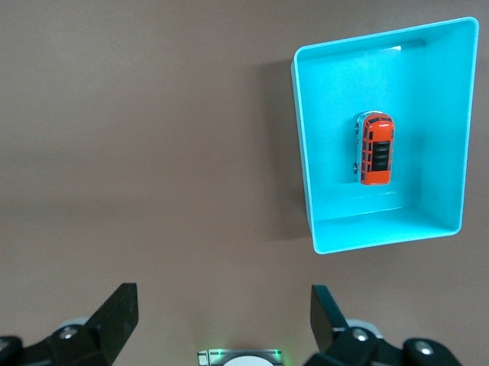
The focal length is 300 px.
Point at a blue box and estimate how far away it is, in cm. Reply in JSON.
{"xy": [411, 74], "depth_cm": 49.2}
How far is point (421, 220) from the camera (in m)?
0.515
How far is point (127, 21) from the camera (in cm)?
46.7
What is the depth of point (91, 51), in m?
0.481
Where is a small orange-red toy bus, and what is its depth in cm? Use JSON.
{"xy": [374, 127], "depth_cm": 46.7}
